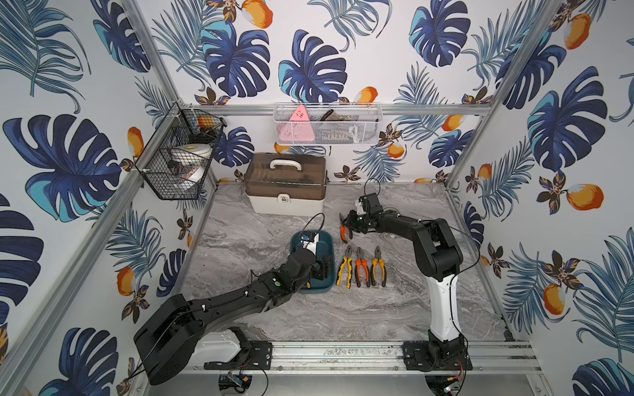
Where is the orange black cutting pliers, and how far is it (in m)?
(378, 258), 0.962 m
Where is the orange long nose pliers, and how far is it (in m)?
(358, 262), 0.959 m
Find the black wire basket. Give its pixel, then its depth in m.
(177, 161), 0.824 m
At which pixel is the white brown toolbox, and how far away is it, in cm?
(277, 184), 95.2 cm
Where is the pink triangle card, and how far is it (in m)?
(297, 129), 0.885 m
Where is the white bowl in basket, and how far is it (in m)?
(185, 159), 0.818 m
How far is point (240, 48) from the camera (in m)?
0.797
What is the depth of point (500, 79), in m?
0.880
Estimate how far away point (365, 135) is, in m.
0.904
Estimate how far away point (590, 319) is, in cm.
60.0
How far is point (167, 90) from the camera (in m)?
0.872
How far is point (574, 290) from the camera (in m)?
0.642
